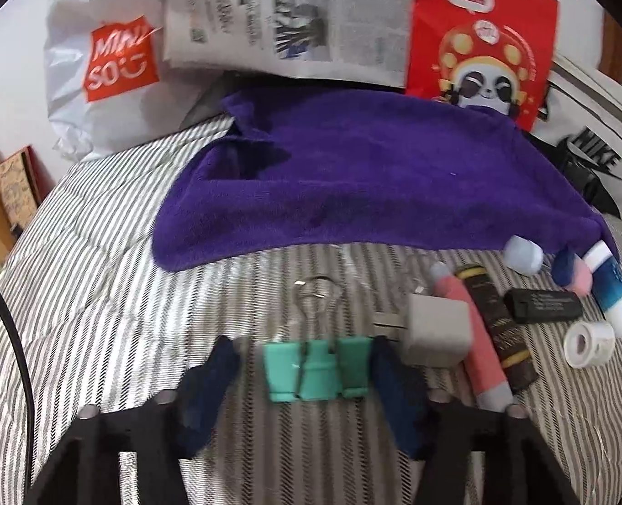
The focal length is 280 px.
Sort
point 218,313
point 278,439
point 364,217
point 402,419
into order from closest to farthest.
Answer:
point 402,419
point 278,439
point 218,313
point 364,217

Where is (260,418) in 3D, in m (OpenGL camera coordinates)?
(-0.020, -0.068, -0.099)

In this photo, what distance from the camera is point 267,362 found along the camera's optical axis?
0.10 m

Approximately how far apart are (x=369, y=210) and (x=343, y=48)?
0.22 meters

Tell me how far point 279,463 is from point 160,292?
0.11m

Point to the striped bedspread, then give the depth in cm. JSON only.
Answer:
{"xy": [100, 296], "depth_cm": 13.5}

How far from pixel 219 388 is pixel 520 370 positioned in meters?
0.14

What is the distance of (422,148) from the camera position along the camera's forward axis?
0.25 meters

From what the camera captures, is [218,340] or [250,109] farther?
[250,109]

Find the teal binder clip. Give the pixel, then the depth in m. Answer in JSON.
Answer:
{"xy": [317, 371], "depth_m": 0.103}

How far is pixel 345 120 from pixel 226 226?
20.3 cm

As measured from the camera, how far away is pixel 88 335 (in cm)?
11.7

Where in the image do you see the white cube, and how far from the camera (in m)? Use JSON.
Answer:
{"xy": [439, 335], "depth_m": 0.101}

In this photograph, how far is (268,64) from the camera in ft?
0.74

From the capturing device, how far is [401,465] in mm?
84

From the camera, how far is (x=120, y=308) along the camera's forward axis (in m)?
0.13

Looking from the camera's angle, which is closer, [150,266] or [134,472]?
[134,472]

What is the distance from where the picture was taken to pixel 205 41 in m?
0.17

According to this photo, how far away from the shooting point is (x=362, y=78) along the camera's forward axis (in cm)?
26.8

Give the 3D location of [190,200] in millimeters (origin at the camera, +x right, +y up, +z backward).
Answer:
(-65, 29, -141)
